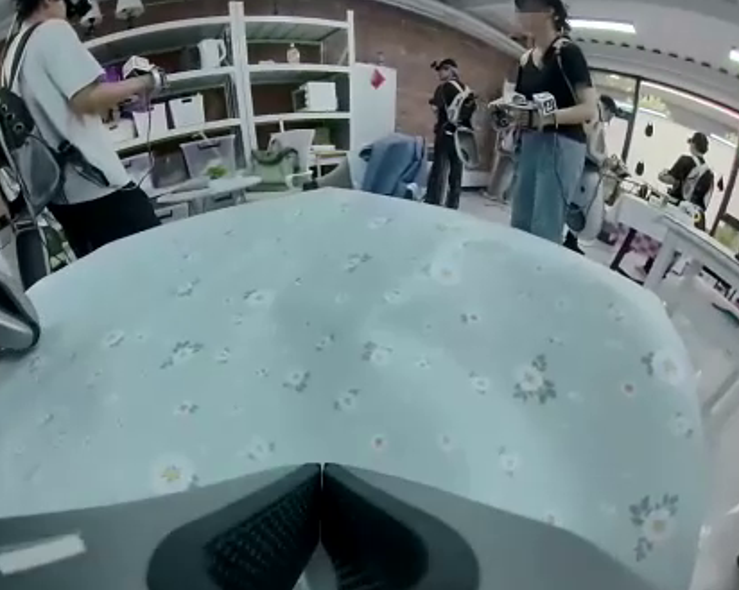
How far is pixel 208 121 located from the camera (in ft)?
6.968

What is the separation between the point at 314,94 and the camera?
6.862ft

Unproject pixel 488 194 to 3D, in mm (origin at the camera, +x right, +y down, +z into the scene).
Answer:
(1925, -1632, 4240)

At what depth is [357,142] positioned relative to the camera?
8.288 feet

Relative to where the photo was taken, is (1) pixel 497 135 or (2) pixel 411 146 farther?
(1) pixel 497 135

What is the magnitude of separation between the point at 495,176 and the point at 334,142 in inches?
108.50

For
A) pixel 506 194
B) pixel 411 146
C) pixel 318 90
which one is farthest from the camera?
pixel 506 194

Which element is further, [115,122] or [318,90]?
[318,90]

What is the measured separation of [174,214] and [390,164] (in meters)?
1.644

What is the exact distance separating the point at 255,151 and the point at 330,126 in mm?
899

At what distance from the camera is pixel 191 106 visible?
5.213 feet

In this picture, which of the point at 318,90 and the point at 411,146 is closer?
the point at 411,146

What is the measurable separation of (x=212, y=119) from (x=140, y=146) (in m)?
0.847

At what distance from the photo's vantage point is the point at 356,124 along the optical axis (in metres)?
2.423

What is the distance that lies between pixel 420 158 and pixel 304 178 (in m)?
1.060

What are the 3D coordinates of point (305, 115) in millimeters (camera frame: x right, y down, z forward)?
(-498, -1569, 2135)

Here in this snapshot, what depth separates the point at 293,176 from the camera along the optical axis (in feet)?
5.709

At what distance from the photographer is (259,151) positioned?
200.9 centimetres

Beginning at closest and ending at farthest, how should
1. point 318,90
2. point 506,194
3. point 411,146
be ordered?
point 411,146, point 318,90, point 506,194

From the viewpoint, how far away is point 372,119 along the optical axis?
2.502 meters

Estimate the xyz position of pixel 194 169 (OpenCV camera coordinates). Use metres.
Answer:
(-1.332, -1.046, 1.815)

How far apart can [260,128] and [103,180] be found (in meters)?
1.876

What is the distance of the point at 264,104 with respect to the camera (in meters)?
2.295
